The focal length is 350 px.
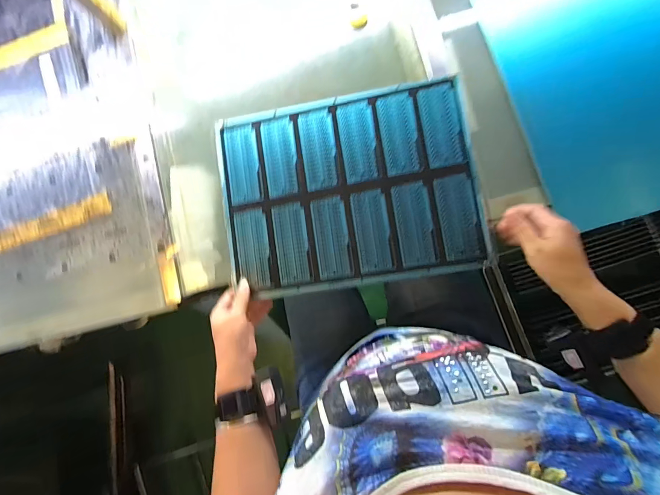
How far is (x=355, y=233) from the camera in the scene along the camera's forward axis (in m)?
0.544

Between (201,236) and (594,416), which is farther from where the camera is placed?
(201,236)

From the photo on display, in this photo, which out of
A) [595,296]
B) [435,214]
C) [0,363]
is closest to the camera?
[595,296]

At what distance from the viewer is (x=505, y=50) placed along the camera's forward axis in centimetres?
86.8

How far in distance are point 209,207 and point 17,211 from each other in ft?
1.150

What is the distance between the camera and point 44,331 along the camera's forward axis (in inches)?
23.26

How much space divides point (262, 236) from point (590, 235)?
1.110 meters

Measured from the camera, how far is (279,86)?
0.598m

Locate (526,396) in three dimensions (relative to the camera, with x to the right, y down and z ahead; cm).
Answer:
(14.7, 11.2, 26.2)

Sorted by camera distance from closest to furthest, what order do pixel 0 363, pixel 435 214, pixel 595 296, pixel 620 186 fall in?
pixel 595 296 < pixel 435 214 < pixel 620 186 < pixel 0 363

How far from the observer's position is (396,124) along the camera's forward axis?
1.794ft

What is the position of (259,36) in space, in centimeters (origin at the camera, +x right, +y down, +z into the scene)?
(-12.7, -37.6, 62.4)

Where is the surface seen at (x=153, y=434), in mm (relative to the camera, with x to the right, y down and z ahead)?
(-621, 659, 1229)

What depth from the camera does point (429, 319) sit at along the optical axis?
2.036ft

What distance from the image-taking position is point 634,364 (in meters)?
0.389

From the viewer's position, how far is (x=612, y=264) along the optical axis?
43.56 inches

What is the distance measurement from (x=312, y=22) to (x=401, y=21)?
154mm

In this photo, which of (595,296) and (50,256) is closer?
(595,296)

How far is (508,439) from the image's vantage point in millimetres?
242

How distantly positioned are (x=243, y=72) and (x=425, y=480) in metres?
0.636

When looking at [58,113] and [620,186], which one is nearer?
[58,113]

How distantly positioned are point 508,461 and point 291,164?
1.534 feet

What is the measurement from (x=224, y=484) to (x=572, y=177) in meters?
1.135
